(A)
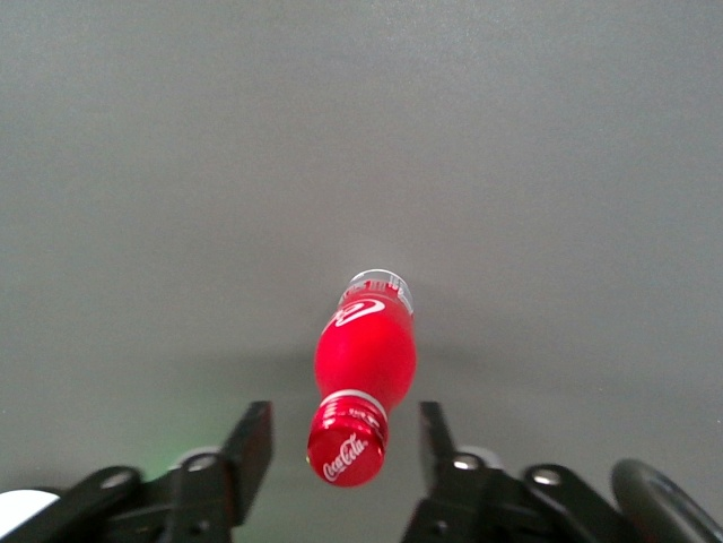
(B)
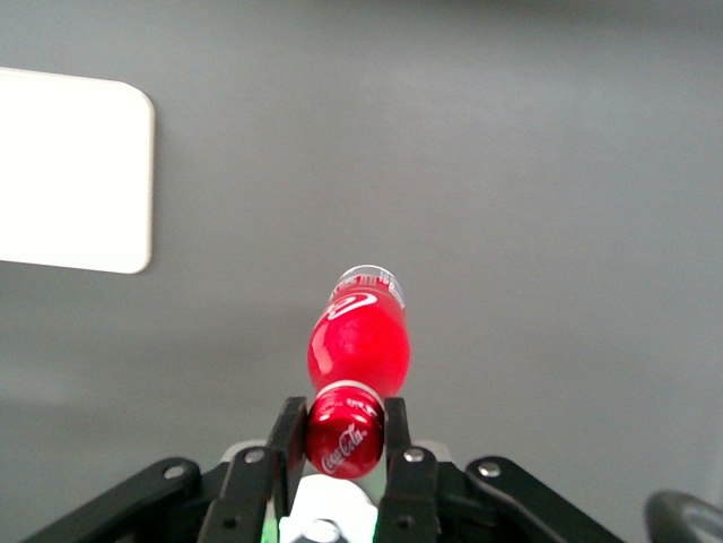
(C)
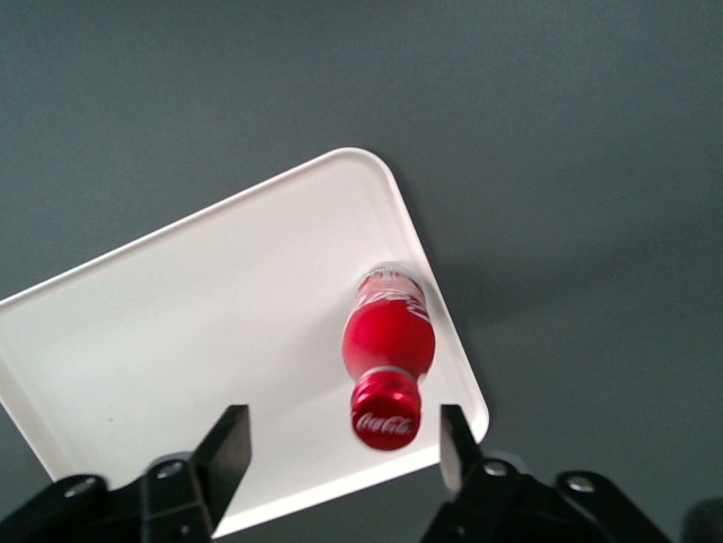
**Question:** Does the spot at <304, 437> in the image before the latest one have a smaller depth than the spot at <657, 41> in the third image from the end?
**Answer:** yes

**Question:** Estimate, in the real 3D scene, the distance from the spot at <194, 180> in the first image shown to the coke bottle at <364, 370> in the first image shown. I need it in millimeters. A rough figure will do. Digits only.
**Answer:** 207

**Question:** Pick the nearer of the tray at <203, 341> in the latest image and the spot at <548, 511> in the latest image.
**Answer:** spot at <548, 511> in the latest image

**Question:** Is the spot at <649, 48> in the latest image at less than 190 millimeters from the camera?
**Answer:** no

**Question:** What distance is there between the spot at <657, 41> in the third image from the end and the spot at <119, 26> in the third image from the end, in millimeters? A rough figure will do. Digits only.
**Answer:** 364

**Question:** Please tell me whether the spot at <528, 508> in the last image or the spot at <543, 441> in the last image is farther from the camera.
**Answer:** spot at <543, 441> in the last image

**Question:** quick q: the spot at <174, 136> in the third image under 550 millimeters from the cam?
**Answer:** yes

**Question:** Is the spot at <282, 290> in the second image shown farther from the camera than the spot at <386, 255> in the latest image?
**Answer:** yes

